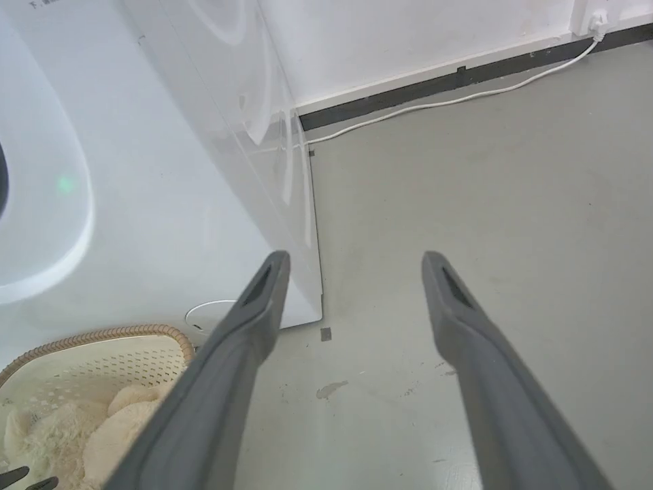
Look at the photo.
Comparing the point at (400, 354) with the point at (196, 435), the object at greater depth is the point at (400, 354).
Between the point at (60, 19) and the point at (137, 294), the more distant from the lens is the point at (137, 294).
In camera coordinates, the point at (396, 378) has a depth of 44.7 cm.
